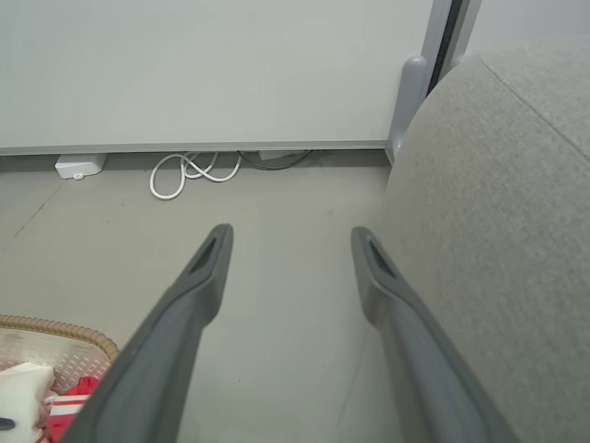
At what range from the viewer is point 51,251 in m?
0.532

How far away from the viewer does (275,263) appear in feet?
1.670

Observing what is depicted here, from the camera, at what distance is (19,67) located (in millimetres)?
513

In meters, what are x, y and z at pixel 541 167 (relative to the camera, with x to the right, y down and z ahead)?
(0.125, -0.027, 0.148)

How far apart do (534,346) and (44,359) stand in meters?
0.436

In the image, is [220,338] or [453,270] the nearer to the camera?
[453,270]

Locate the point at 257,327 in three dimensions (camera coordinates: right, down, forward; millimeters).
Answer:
(-55, 152, 433)

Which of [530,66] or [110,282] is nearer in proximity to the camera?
[530,66]

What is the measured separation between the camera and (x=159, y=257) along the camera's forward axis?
20.47 inches

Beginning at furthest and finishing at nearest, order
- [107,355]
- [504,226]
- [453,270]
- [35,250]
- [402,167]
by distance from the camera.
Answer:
[35,250] → [402,167] → [107,355] → [453,270] → [504,226]

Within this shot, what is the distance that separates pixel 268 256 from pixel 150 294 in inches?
7.71

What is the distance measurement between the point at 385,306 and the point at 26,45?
709mm

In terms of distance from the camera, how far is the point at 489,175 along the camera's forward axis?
176mm

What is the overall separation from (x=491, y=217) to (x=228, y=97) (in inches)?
19.98

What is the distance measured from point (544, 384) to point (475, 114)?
0.170 m

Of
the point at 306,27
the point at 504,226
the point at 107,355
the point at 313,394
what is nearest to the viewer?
the point at 504,226

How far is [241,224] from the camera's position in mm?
571

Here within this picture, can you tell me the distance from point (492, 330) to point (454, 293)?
0.039 metres

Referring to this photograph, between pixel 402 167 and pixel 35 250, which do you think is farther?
pixel 35 250

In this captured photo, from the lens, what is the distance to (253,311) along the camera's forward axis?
44.9cm

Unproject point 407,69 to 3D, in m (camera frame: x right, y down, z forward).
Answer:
(0.192, -0.260, 0.508)

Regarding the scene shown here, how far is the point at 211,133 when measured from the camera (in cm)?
60.9

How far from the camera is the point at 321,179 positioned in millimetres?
660
